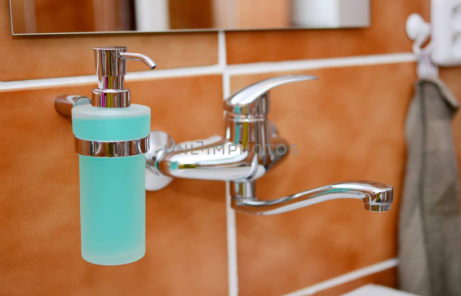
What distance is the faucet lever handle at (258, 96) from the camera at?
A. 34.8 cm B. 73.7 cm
B.

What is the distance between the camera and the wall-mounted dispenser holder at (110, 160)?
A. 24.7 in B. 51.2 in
A.

